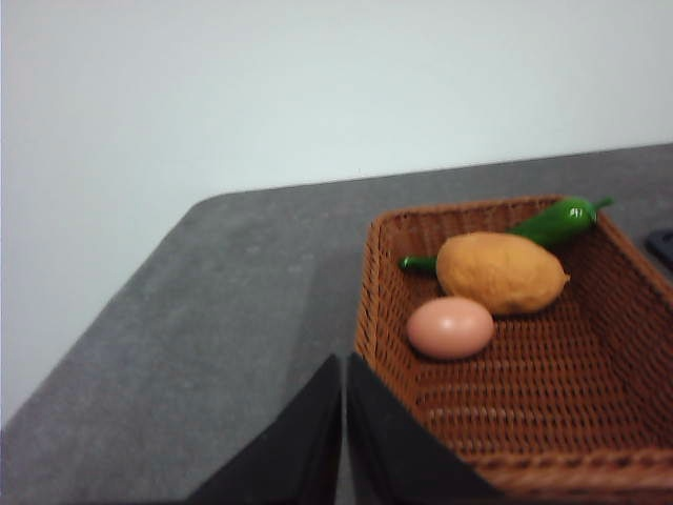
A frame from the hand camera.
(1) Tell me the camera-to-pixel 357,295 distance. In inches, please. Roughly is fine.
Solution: 18 inches.
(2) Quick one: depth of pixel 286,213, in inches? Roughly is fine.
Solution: 26 inches.
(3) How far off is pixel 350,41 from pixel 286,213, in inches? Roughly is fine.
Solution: 10 inches.
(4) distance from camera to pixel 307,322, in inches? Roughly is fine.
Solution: 17 inches.
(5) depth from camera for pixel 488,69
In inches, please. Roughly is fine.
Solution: 26 inches.
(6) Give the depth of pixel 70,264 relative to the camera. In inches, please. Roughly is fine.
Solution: 31 inches.
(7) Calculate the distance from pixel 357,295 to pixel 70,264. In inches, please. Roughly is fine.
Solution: 23 inches.
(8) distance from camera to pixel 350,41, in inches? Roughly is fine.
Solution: 26 inches.
